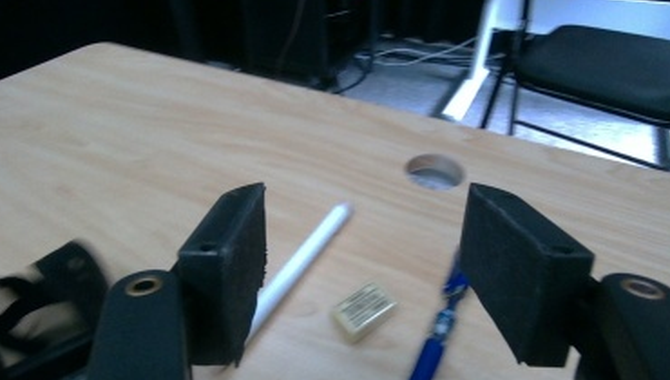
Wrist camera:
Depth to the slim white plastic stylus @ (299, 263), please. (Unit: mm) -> About 255 millimetres
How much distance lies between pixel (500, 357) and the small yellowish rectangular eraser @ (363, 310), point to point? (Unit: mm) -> About 79 millimetres
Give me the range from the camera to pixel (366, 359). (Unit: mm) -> About 217 millimetres
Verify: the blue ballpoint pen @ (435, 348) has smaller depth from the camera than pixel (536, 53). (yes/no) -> Yes
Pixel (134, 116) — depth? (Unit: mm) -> About 421 millimetres
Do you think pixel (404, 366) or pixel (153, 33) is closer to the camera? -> Pixel (404, 366)
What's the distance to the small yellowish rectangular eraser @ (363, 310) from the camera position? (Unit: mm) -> About 226 millimetres
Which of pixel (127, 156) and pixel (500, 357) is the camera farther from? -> Pixel (127, 156)
